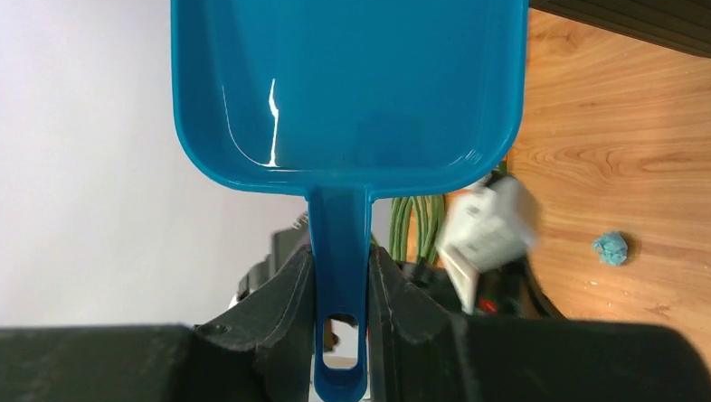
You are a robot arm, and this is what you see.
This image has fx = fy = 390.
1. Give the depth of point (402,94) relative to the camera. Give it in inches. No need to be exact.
6 inches
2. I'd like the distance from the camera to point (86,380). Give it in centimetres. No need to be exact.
3 centimetres
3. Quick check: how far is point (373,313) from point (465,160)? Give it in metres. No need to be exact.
0.06 metres
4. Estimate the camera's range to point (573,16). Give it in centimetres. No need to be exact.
32 centimetres
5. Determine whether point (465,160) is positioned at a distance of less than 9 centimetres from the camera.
no
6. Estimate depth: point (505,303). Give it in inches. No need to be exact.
9 inches
